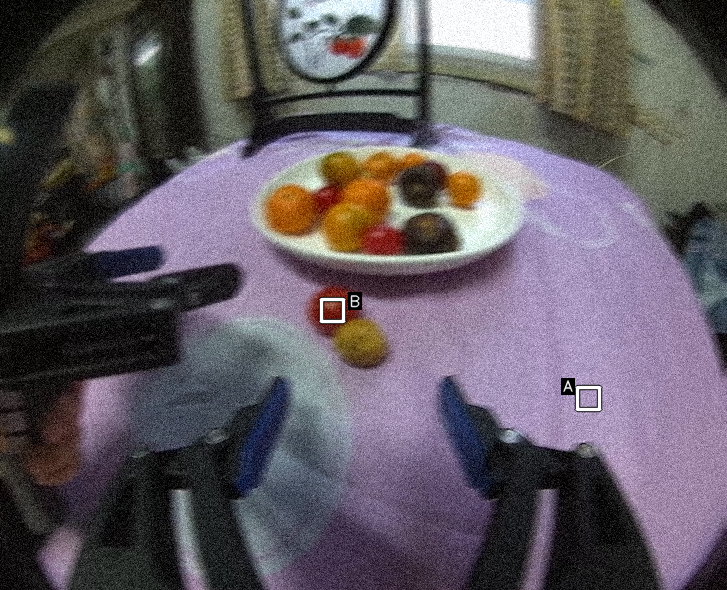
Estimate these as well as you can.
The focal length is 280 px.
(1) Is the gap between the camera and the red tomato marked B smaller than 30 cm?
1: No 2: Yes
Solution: 2
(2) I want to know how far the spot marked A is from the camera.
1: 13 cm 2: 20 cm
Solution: 1
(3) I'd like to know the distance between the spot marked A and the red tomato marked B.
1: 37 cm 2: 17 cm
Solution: 2
